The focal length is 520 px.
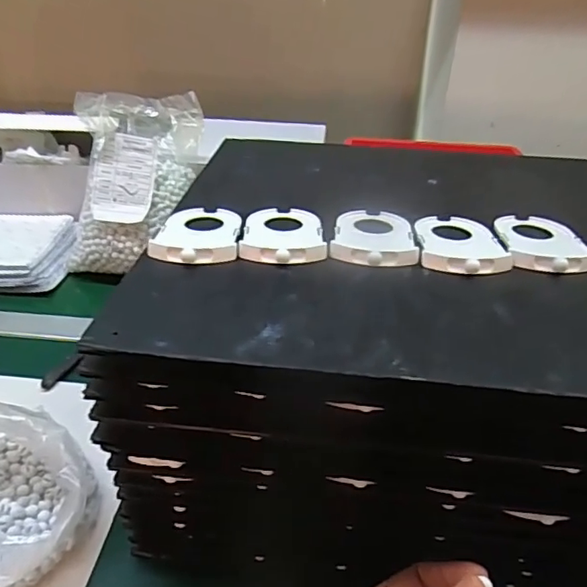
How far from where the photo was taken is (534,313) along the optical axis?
310 mm

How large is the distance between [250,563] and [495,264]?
0.891 feet

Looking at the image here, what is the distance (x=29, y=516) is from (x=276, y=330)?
0.258 m

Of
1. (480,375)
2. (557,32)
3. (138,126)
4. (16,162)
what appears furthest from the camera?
(557,32)

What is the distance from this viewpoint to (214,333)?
28.8 centimetres

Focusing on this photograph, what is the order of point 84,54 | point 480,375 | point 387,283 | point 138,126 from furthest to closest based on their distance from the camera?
1. point 84,54
2. point 138,126
3. point 387,283
4. point 480,375

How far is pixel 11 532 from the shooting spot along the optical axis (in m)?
0.375

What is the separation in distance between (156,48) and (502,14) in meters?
1.053

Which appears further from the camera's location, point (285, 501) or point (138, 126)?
point (138, 126)

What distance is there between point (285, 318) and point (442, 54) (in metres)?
1.073

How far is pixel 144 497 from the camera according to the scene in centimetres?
35.5

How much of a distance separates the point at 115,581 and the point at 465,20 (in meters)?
1.769

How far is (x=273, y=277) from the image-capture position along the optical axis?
338 millimetres

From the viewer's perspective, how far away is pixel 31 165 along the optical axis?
725mm

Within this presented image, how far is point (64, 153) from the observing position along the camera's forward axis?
0.712 metres

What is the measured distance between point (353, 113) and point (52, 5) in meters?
0.951

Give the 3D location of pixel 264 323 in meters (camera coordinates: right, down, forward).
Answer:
(-0.016, 0.017, 0.296)

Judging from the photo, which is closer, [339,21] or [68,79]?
[339,21]

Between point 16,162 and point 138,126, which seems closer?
point 138,126

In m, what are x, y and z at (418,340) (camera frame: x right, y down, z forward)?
(0.068, 0.026, 0.284)

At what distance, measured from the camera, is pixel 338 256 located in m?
0.355

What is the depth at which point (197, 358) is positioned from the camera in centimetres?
27.5

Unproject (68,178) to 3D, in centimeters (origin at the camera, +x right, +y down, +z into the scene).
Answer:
(-31.7, -16.1, 74.0)
